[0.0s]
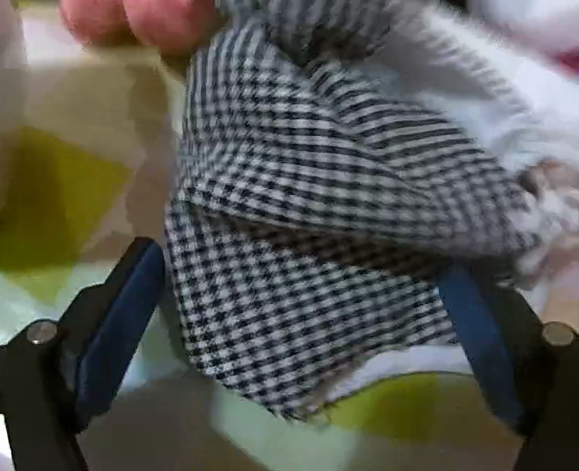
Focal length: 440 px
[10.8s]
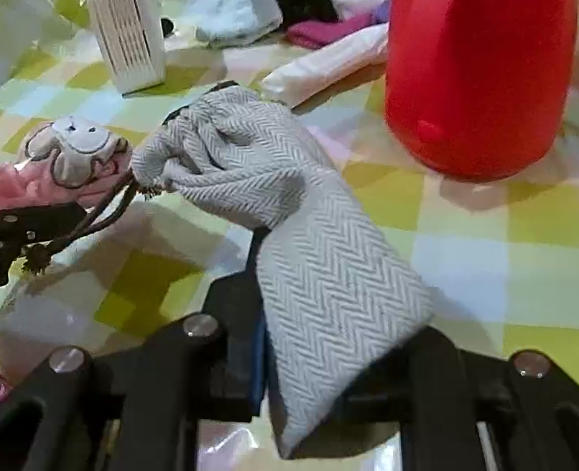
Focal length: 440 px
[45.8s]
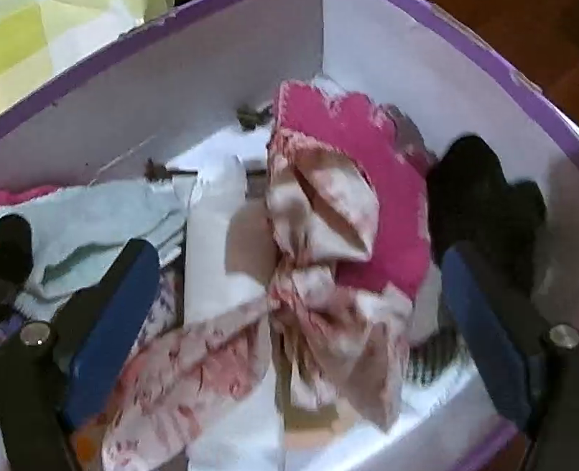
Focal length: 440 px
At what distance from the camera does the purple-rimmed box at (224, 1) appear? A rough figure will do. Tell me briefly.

22 centimetres, roughly.

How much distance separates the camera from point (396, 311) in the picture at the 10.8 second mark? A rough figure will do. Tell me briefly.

Approximately 8 centimetres.

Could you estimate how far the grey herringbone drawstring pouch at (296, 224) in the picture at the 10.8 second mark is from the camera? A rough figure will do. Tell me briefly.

The depth is 10 centimetres.

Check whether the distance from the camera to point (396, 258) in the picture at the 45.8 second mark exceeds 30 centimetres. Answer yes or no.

No

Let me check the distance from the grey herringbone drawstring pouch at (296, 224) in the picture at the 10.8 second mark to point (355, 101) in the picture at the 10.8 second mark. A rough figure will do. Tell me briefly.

I get 27 centimetres.

